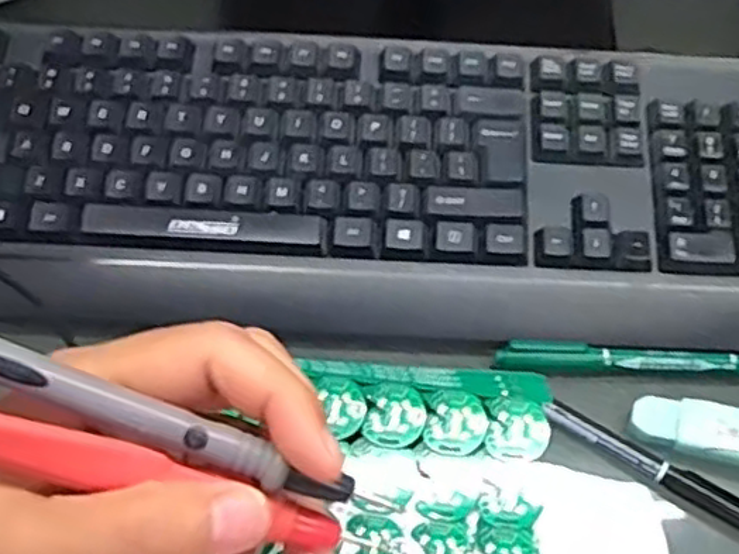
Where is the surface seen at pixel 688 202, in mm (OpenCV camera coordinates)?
(156, -36, 402)

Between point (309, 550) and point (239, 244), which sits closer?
point (309, 550)

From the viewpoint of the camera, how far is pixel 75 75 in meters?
0.43

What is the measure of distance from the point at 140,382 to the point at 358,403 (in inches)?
3.71

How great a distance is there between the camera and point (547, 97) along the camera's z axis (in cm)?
42.5

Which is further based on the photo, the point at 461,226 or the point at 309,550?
the point at 461,226

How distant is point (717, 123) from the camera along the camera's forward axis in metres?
0.42

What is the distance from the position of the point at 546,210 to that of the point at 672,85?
10.1 centimetres

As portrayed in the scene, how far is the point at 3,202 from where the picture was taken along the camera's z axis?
40.3 cm

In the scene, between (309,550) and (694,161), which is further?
(694,161)

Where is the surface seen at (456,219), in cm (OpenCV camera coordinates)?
(4.2, -2.7, 39.6)

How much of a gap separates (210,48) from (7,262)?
0.480ft

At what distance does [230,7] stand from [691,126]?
10.75 inches

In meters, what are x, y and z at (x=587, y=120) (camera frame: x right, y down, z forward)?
(0.110, -0.078, 0.420)

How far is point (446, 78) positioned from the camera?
0.43m

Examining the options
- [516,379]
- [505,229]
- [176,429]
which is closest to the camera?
[176,429]

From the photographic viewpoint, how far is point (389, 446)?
0.895 feet

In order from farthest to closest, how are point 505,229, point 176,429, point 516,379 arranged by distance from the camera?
point 505,229
point 516,379
point 176,429

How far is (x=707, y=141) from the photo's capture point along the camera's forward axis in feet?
1.36

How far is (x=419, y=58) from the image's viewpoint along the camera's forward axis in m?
0.43

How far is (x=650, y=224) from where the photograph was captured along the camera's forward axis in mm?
399

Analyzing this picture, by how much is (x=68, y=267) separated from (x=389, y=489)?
0.21 meters

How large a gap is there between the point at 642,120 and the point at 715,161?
4.2cm
